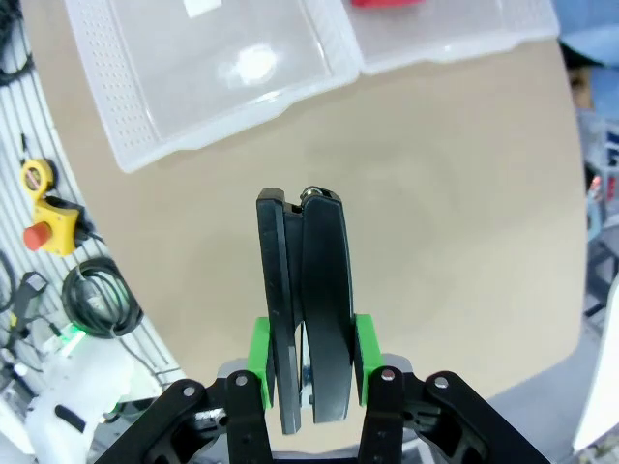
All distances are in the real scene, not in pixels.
What's the length of the vector from pixel (387, 449) to pixel (27, 195)? 66.8 cm.
What's the distance to pixel (27, 195) from the camera position? 47.6 cm.
Distance to pixel (444, 322) exceeds distance to pixel (307, 31) by how much? 12.4 cm.
Which one is closer up, pixel (387, 449) or pixel (430, 389)? Pixel (387, 449).
Give the depth of pixel (66, 125) relative to the camera. 32.0 cm.
How far does the camera sit from pixel (97, 129)? 32.5 cm.
Pixel (307, 31) and pixel (430, 389): distance? 32.0 cm.
